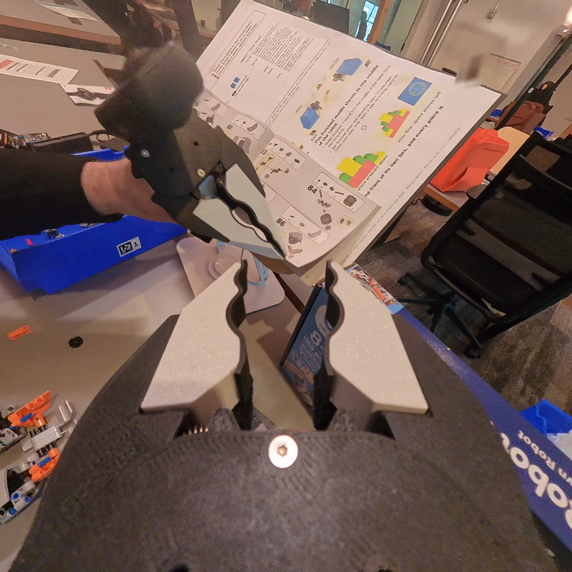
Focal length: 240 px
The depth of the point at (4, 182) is twenty-three centimetres.
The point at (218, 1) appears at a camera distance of three hundred seventy-eight centimetres.
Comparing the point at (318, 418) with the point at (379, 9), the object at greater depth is the point at (379, 9).
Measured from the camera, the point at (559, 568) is fifteen centimetres away.
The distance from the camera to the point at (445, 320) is one hundred sixty-nine centimetres.
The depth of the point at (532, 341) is one hundred seventy-six centimetres.
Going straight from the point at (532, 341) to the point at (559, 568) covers two hundred thirty-one centimetres.
